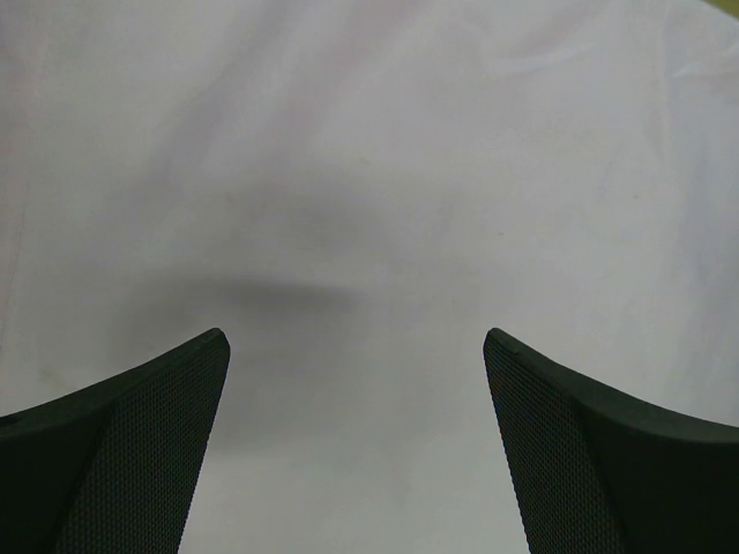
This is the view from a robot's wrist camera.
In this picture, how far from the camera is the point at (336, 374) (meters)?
0.204 m.
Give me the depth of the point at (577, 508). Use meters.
0.082 m.
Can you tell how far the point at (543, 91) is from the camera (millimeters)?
214 mm.
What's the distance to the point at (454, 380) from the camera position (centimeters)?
22.2 cm.
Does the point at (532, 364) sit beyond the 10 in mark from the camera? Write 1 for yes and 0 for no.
0
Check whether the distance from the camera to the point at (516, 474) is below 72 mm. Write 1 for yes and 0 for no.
0
